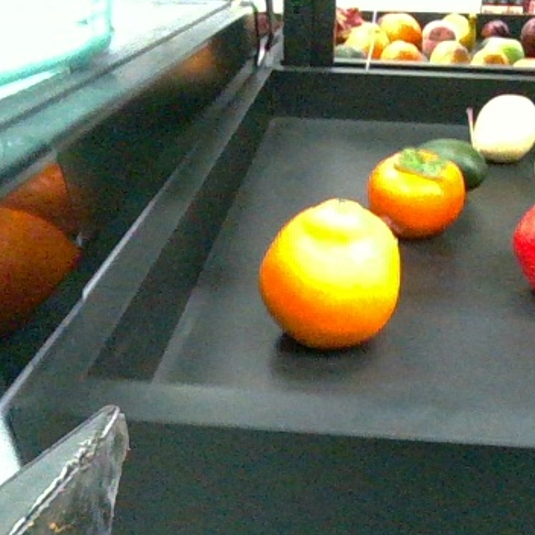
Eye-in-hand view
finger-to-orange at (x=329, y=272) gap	24.8cm.
